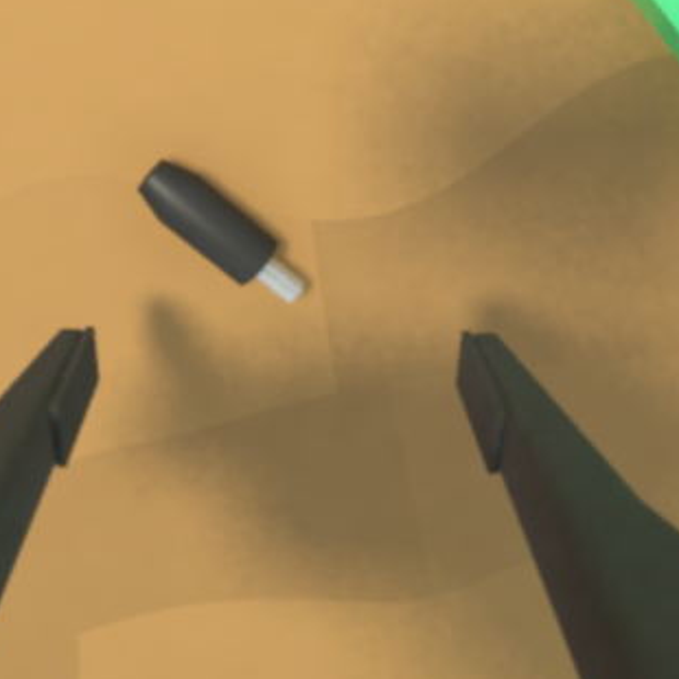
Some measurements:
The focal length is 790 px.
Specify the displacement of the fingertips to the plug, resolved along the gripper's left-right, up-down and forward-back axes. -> Move 1.2 centimetres to the left, 1.5 centimetres up and 2.1 centimetres forward.
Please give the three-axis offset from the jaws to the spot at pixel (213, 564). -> Looks like 1.5 centimetres to the left, 8.1 centimetres down and 3.2 centimetres forward.
